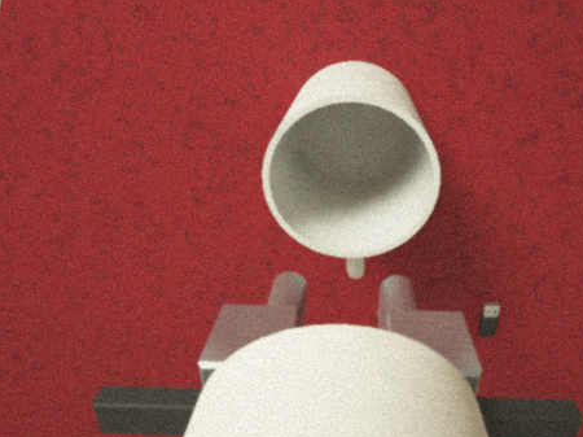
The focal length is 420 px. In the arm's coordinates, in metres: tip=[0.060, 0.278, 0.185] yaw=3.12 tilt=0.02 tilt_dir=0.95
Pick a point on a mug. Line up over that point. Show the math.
Mug: pixel (351, 165)
Spot straight below the gripper: (351, 149)
Gap right in the picture ≈ 0.000 m
Gap up in the picture ≈ -0.012 m
Picture right, in the arm's axes = (cos(yaw), sin(yaw)) = (cos(3.12), sin(3.12)) = (-1.000, 0.022)
Picture up, in the arm's axes = (-sin(yaw), cos(yaw)) = (-0.022, -1.000)
Move = gap right × picture right + gap up × picture up = 0.000 × (-1.000, 0.022) + (-0.012) × (-0.022, -1.000) = (0.000, 0.012) m
Goal = tip + move = (0.060, 0.278) + (0.000, 0.012) = (0.060, 0.290) m
Distance to move = √(0.000² + 0.012²) = 0.012 m
Lined up already (within 0.02 m)? 0.012 < 0.02, so yes
